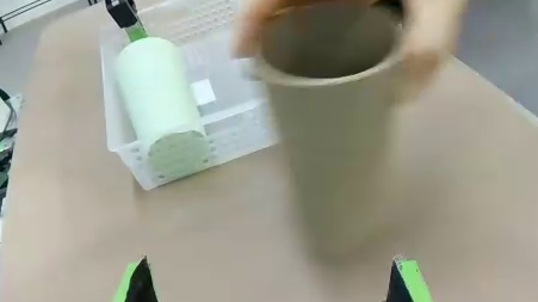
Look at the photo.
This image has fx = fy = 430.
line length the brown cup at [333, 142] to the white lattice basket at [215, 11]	17.6 in.
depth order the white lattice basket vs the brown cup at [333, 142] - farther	The white lattice basket.
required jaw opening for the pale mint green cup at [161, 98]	2.7 in.
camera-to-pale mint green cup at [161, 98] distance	16.8 in.
